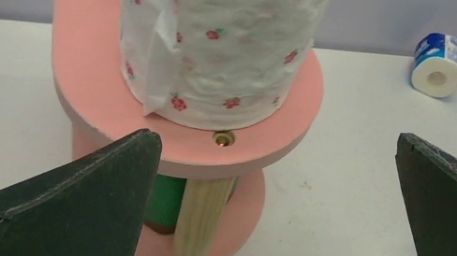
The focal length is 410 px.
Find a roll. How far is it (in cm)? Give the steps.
Pixel: (436, 75)
Edges: (434, 96), (443, 34)
Apparent size = √((443 − 434)² + (96 − 34)²) = 63 px
True size ≈ 14.3 cm
Depth = focal length × true size ÷ apparent size = 410 × 14.3 ÷ 63 = 93.1 cm
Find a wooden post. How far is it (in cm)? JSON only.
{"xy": [208, 192], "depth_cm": 25.2}
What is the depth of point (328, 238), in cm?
61.3
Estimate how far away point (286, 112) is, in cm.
26.4
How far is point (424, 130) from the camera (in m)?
0.846
